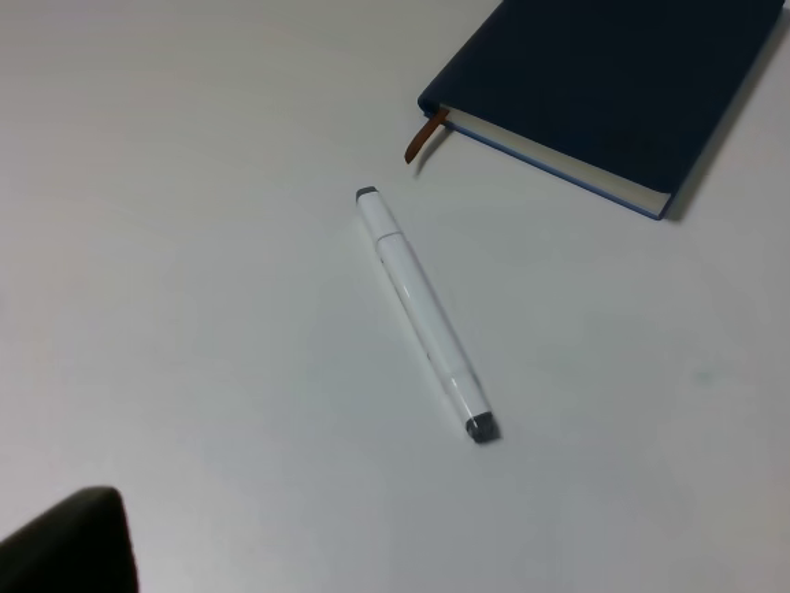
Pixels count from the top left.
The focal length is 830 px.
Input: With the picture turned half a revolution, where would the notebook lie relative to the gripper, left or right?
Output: left
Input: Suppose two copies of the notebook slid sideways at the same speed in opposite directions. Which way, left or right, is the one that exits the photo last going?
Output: left
